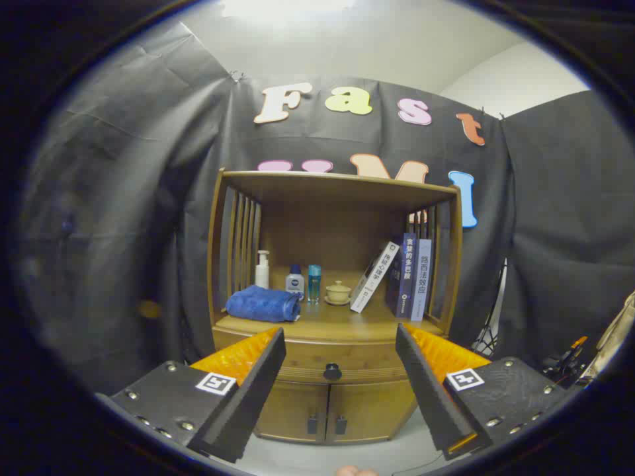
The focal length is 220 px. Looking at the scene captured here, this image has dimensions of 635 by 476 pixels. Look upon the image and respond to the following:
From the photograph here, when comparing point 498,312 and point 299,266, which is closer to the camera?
point 299,266

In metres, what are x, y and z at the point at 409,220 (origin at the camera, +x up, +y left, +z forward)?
(0.078, -0.340, 0.752)

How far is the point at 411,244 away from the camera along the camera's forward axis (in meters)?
0.542

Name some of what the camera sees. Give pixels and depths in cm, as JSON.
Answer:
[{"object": "folded blue towel", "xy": [264, 303], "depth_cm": 47.8}, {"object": "small lidded cup", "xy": [338, 291], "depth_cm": 64.9}, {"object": "wooden cabinet", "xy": [337, 403], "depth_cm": 37.2}, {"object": "bench", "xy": [337, 317], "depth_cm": 54.6}, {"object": "white pump bottle", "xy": [262, 269], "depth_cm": 66.1}]

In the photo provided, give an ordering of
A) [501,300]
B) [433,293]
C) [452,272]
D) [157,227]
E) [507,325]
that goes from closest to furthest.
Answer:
[452,272]
[433,293]
[157,227]
[507,325]
[501,300]

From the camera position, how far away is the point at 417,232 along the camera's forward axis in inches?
25.62

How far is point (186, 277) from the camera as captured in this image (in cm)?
74.5

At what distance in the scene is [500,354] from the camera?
2.483 ft

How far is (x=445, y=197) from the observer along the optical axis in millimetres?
468

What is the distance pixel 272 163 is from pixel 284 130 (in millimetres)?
212

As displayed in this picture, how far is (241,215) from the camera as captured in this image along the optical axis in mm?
580

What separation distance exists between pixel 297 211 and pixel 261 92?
88.2 centimetres

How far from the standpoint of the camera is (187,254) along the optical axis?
2.467 ft

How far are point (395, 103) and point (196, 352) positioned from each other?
1.751m

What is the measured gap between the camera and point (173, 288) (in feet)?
2.331

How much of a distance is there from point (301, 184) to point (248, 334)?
40.4cm

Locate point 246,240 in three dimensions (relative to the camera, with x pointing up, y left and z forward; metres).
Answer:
(-0.006, 0.216, 0.633)

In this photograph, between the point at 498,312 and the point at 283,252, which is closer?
the point at 283,252
